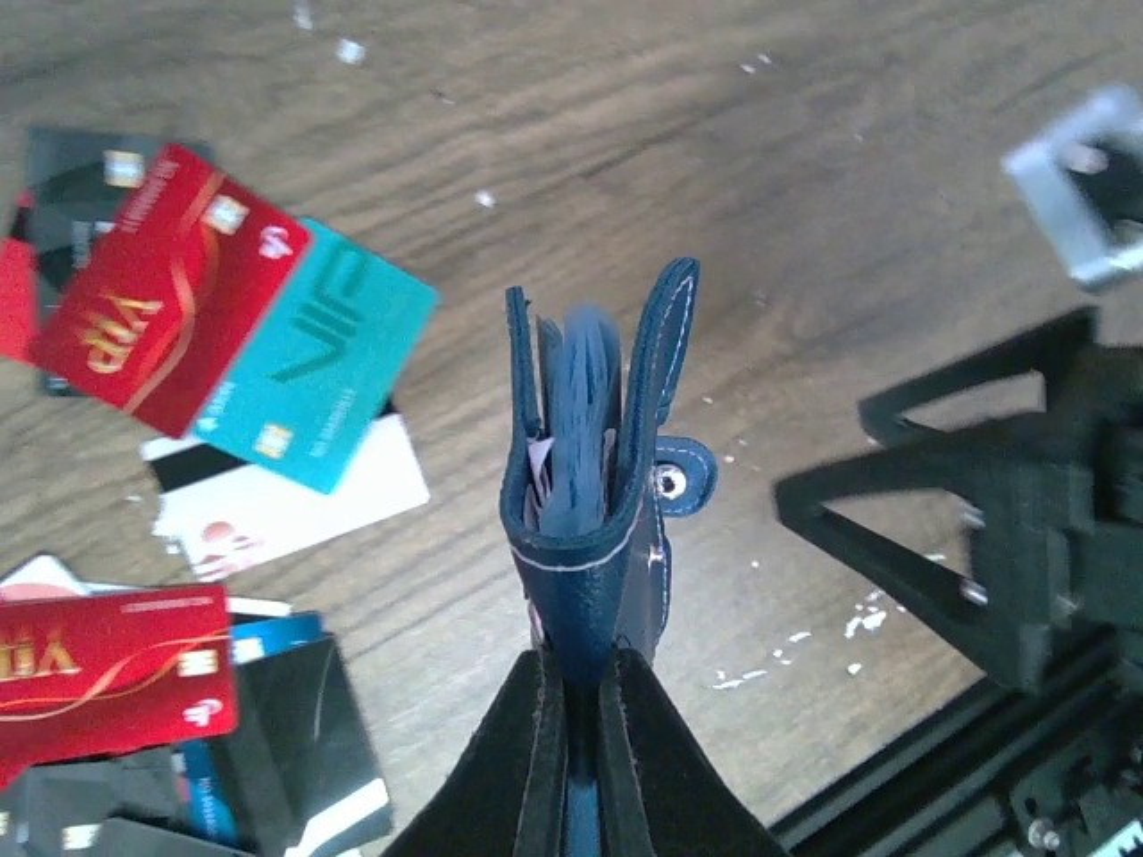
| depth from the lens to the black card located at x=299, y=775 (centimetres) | 26.4 |
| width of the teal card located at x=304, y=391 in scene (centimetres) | 4.8 |
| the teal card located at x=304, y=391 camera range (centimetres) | 24.9 |
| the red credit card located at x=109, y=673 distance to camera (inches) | 9.4 |
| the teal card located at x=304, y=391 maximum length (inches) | 3.3 |
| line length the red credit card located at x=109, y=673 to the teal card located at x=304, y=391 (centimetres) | 11.8 |
